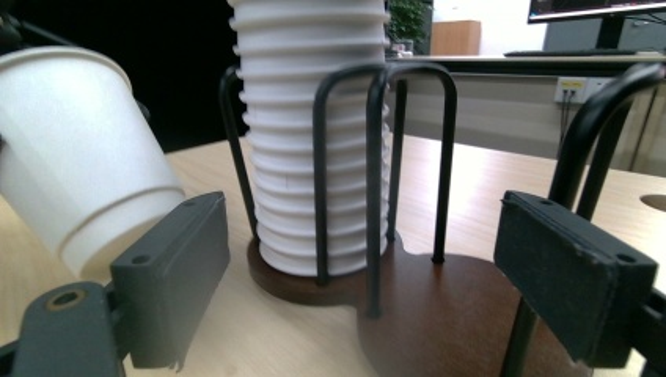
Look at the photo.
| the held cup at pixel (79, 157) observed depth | 0.150 m |
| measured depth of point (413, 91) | 1.607 m |
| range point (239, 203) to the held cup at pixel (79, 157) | 0.189 m |
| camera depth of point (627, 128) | 1.133 m |
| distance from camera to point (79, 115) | 0.154 m |
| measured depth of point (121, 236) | 0.153 m |
